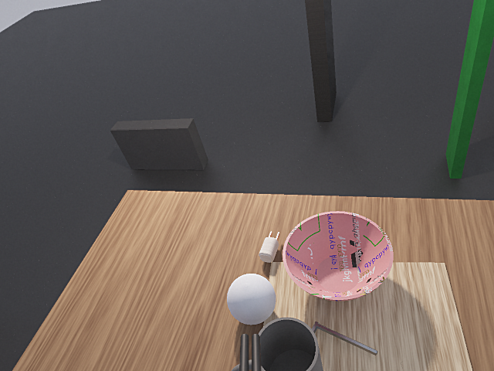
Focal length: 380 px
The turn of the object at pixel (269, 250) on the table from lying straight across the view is 70°.
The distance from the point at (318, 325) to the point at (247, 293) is 105 millimetres.
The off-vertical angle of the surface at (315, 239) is 37°.
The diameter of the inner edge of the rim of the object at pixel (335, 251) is 137 millimetres.
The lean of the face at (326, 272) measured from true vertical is 90°.
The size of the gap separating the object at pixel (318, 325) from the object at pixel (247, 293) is 54 millimetres.
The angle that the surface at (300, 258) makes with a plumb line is 37°.
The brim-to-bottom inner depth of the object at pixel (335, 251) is 54 millimetres.
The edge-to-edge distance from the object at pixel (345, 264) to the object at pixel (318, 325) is 35 millimetres.
